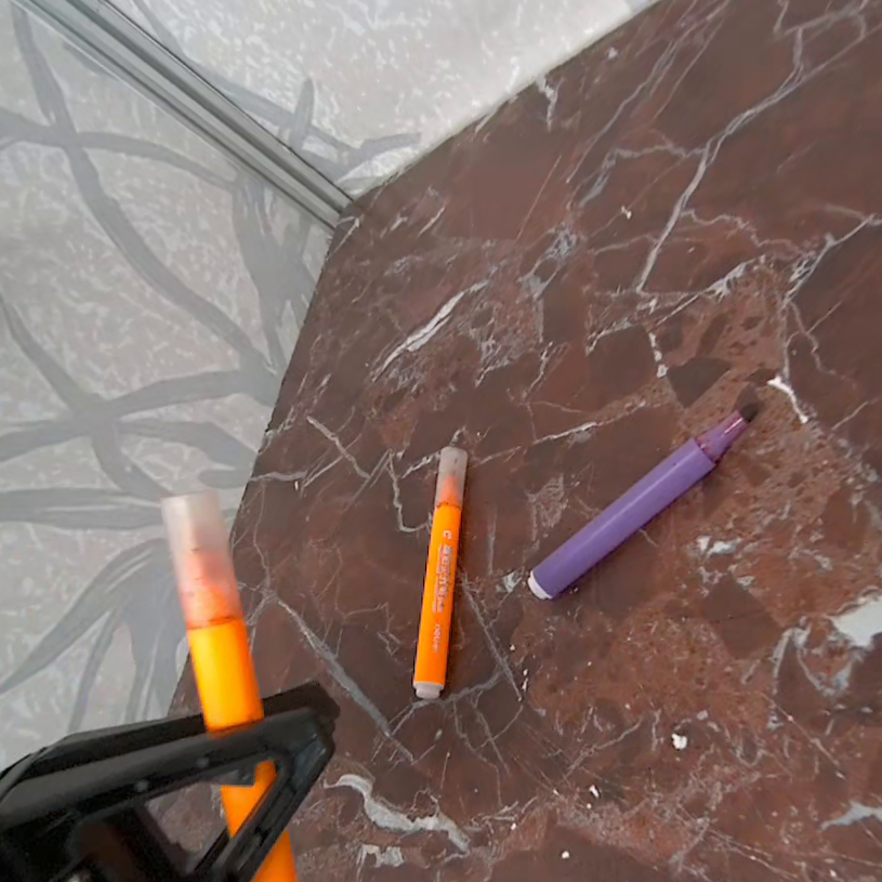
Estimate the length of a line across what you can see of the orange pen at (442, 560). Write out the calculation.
True size ≈ 13.4 cm
Edges: (428, 700), (454, 448)
Size in the image = sqrt((454 - 428)^2 + (700 - 448)^2) = 253 px
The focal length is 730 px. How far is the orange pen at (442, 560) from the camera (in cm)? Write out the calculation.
Distance = focal length * true size / size in the image = 730 * 13.4 / 253 = 38.7 cm
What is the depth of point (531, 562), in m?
0.36
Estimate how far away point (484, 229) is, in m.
0.51
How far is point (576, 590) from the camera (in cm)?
33.3
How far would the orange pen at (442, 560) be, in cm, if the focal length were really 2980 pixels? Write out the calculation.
Distance = focal length * true size / size in the image = 2980 * 13.4 / 253 = 157.8 cm
